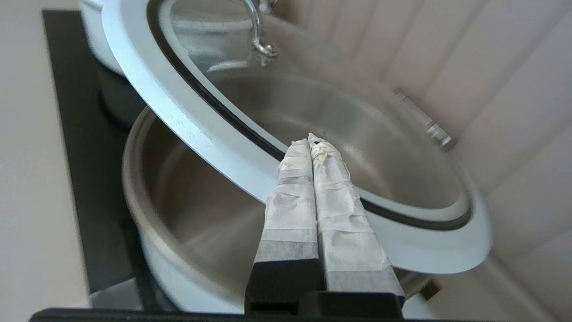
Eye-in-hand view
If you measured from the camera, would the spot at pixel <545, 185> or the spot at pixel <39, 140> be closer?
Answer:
The spot at pixel <545, 185> is nearer.
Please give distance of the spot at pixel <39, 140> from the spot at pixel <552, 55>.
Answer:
Estimated: 23.8 inches.
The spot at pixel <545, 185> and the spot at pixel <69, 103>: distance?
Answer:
Best guess: 25.0 inches.
